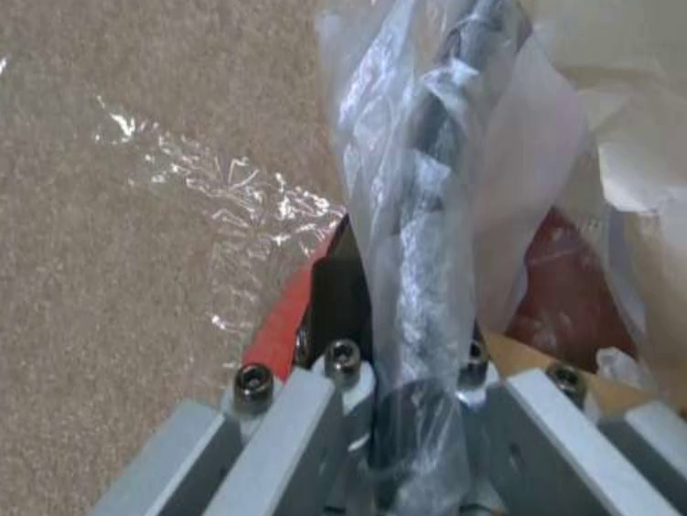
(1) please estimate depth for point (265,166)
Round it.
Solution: 37cm.
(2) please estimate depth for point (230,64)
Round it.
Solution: 38cm.
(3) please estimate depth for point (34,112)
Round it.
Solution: 31cm.
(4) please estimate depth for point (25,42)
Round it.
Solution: 32cm.
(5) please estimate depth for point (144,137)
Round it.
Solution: 34cm.
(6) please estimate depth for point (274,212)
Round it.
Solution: 36cm.
